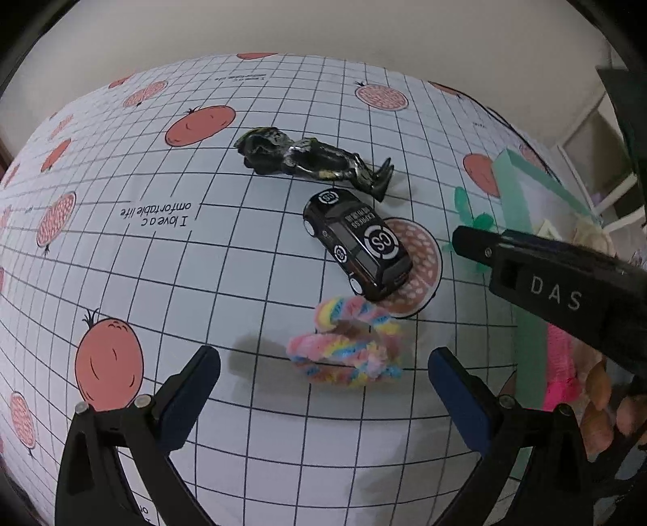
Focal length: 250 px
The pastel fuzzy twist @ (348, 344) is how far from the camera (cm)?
I'd estimate 10.0 cm.
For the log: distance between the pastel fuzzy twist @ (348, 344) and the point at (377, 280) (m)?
Around 0.037 m, point to point.
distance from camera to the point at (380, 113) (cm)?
I'd estimate 20.8 cm.
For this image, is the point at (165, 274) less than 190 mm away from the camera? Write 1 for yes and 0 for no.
1
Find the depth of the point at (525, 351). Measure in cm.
Its depth is about 12.9 cm.
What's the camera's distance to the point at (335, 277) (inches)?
The camera is 5.6 in from the point at (335, 277).
